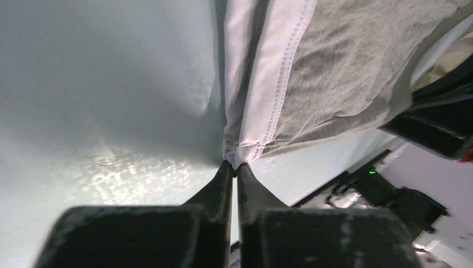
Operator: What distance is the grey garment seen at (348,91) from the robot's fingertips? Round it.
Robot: 3 inches.
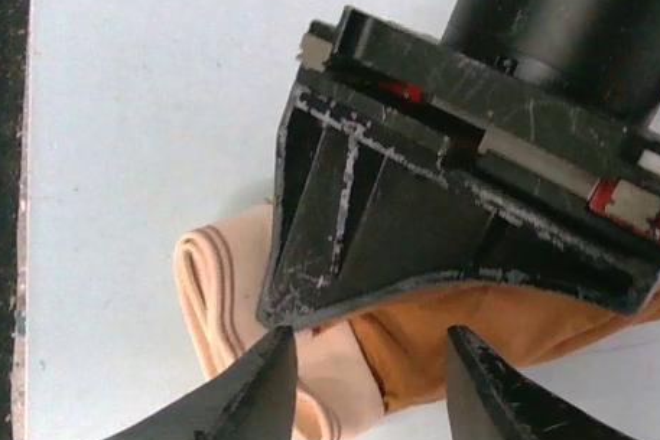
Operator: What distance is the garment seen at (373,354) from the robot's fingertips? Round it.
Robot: 3 inches.
